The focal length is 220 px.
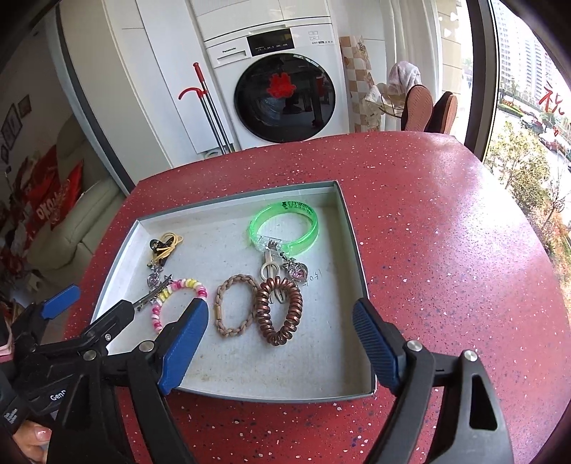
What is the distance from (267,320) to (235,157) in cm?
33.6

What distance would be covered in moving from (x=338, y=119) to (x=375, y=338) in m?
1.185

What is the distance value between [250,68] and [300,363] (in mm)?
1102

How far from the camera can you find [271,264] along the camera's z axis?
0.209 metres

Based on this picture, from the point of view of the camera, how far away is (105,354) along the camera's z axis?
87 mm

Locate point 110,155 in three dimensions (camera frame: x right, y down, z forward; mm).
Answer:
(-820, -428, 768)

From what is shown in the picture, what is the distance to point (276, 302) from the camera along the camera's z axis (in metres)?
0.191

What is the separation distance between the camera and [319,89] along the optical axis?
0.853 metres

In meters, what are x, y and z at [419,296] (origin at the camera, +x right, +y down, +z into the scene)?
(0.127, 0.047, 0.166)

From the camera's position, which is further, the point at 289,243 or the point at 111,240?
the point at 111,240

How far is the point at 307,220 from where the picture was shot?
247mm

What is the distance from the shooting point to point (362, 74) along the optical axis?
814 mm

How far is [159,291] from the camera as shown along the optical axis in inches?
8.72

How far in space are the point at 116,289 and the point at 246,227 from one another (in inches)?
7.71

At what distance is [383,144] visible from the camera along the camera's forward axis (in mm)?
333

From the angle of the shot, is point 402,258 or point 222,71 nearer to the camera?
point 402,258

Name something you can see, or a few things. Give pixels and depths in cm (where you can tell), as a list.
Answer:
- brown coil tie (279, 310)
- red speckled table (446, 249): 18.5 cm
- shallow grey-white tray (348, 228): 19.1 cm
- green bangle (283, 224)
- braided tan band (233, 307)
- pink-yellow spiral bracelet (178, 296)
